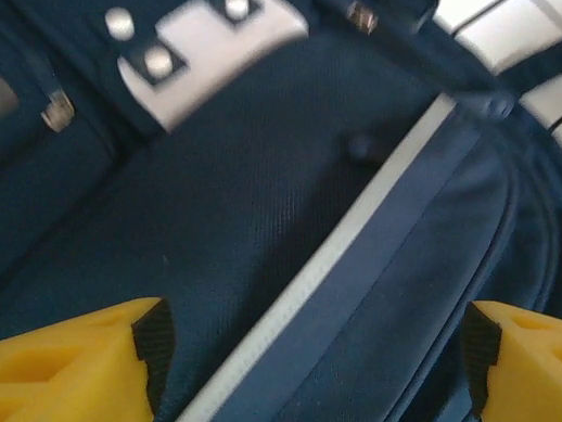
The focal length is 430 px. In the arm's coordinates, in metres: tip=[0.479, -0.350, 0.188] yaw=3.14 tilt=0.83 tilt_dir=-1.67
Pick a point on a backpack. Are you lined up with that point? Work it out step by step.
Backpack: at (323, 261)
Where the gripper would land if it went straight down: (293, 324)
Offset right in the picture ~ 0.012 m
Offset up in the picture ~ 0.024 m
Picture right, in the arm's axes = (cos(yaw), sin(yaw)) = (cos(3.14), sin(3.14)) = (-1.000, 0.002)
Picture up, in the arm's axes = (-sin(yaw), cos(yaw)) = (-0.002, -1.000)
Move = offset right * picture right + offset up * picture up = 0.012 * (-1.000, 0.002) + 0.024 * (-0.002, -1.000) = (-0.012, -0.024) m
Target = tip + move = (0.479, -0.350) + (-0.012, -0.024) = (0.467, -0.374) m
Length of the move = sqrt((-0.012)**2 + (-0.024)**2) = 0.027 m
Lined up (within 0.02 m)? 0.027 >= 0.02, so no
